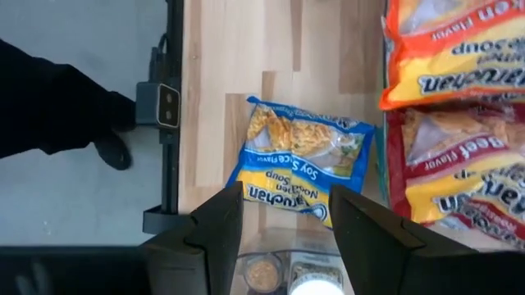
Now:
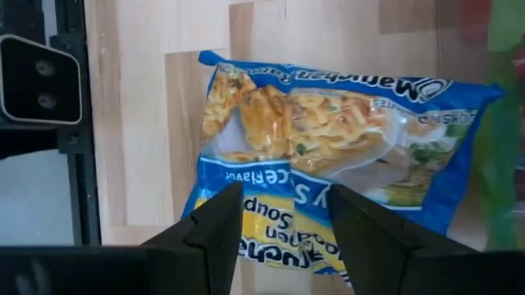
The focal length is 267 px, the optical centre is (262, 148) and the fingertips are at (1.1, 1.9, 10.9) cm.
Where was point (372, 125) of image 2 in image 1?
[326, 137]
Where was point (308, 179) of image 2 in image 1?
[299, 159]
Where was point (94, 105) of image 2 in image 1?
[182, 117]
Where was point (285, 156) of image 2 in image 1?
[288, 149]
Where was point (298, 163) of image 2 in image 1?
[295, 152]
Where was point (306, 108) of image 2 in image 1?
[299, 128]
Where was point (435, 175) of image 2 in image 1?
[354, 162]
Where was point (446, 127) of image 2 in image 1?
[355, 140]
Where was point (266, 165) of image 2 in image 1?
[279, 153]
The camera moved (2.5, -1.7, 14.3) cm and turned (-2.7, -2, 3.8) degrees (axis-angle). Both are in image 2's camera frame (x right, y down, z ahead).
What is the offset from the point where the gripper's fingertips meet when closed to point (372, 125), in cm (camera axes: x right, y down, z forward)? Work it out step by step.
Same point in image 1: (326, 137)
Lens distortion: small
Corrected for the turn = (326, 137) rotated by (2.7, 2, -3.8) degrees = (335, 120)
Shift in x = 335 - 372 = -37 px
Pixels from centre = 335 - 262 = 73 px
Depth = (focal length * move right - pixels from centre * move ahead) / shift = (267 * 2.5 - 73 * 14.3) / (-37) = (667.5 - 1043.9) / (-37) = -376.4 / (-37) = 10.2 cm
Right of the camera = (x - centre x) * depth / focal length = (372 - 262) * 10.2 / 267 = 4.2 cm
Down from the camera = (y - centre y) * depth / focal length = (125 - 148) * 10.2 / 267 = -0.9 cm
From the fingertips = (right, down, depth) - fingertips = (4.2, -0.9, 10.2) - (1.1, 1.9, 10.9) = (3.1, -2.8, -0.7) cm
If I closed now, would that point be between the fingertips? no
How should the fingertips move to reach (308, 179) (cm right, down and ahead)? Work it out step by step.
Same point in image 1: (299, 159)
Lens distortion: small
Corrected for the turn = (299, 159) rotated by (2.7, 2, -3.8) degrees = (309, 144)
Shift in y = 144 - 179 = -35 px
Pixels from centre = 144 - 148 = -4 px
Depth = (focal length * move down - pixels from centre * move ahead) / shift = (267 * (-1.7) - (-4) * 14.3) / (-35) = (-453.9 - (-57.2)) / (-35) = -396.7 / (-35) = 11.3 cm
Right of the camera = (x - centre x) * depth / focal length = (308 - 262) * 11.3 / 267 = 1.9 cm
Down from the camera = (y - centre y) * depth / focal length = (179 - 148) * 11.3 / 267 = 1.3 cm
From the fingertips = (right, down, depth) - fingertips = (1.9, 1.3, 11.3) - (1.1, 1.9, 10.9) = (0.8, -0.6, 0.4) cm
If I closed now, would that point be between the fingertips? maybe
